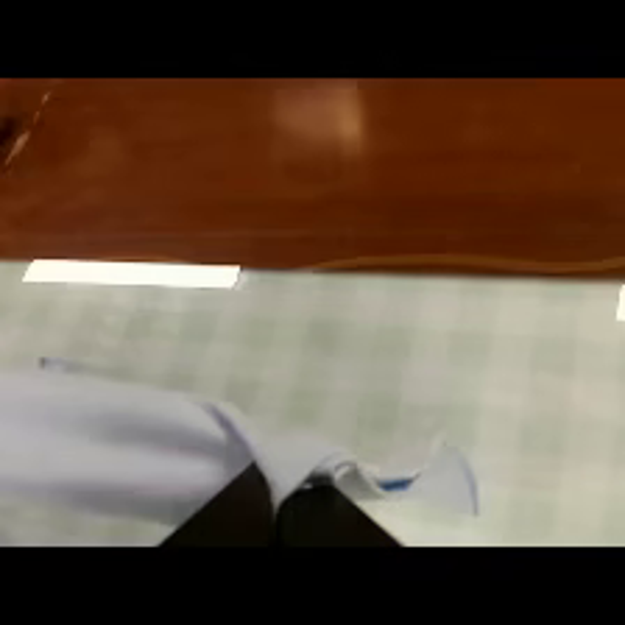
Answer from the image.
I need the actual distance from the spot at (263, 498) to the spot at (361, 517), not the on-screen one. Measure in cm.
Taking depth into account, the spot at (263, 498) and the spot at (361, 517) are 2.7 cm apart.
Tell me how far into the scene the spot at (219, 514) sits, measured from the camera. Measure in cm.
The distance between the lens and the spot at (219, 514) is 14.6 cm.
Straight-line distance, the spot at (219, 514) to the spot at (330, 495)? Measure in cm.
From the spot at (219, 514) to the spot at (330, 495) it is 3.0 cm.
